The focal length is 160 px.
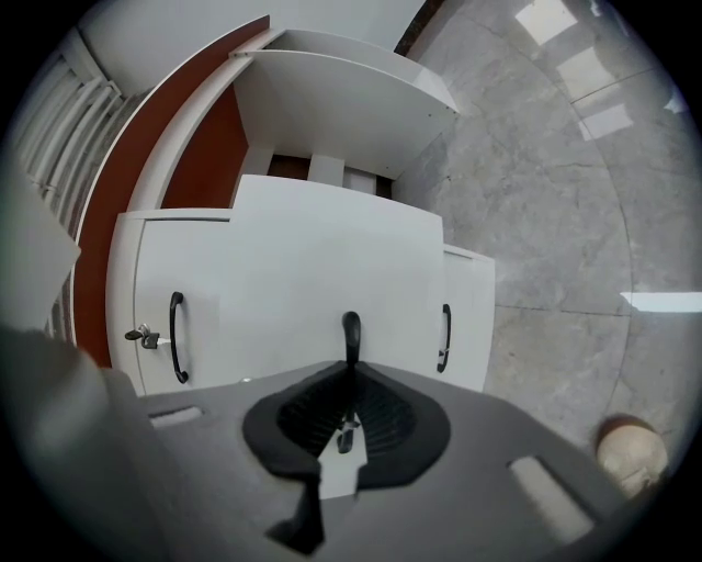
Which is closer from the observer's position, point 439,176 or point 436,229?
point 436,229

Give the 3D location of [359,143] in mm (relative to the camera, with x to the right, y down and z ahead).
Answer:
(31, -613, 619)

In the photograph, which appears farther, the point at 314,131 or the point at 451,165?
the point at 314,131

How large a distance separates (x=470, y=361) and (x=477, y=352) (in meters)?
0.032

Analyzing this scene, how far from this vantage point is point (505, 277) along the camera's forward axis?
1.005ft

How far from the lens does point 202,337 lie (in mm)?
154

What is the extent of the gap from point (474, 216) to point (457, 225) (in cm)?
6.3

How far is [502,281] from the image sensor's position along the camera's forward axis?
0.312 metres

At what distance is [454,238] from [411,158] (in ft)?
1.653

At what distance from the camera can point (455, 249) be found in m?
0.287

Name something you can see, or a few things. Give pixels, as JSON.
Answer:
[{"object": "slim dark bar handle", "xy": [350, 333]}]

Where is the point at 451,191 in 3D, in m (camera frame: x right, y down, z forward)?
(0.332, -0.297, 0.470)

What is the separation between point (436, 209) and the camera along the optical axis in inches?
21.36

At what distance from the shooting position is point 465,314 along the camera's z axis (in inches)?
11.31

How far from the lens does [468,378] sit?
0.286 meters

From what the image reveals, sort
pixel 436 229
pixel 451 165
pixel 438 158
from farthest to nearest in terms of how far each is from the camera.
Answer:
pixel 438 158 → pixel 451 165 → pixel 436 229

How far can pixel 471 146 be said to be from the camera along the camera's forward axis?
368 millimetres

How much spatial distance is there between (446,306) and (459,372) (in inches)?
5.89
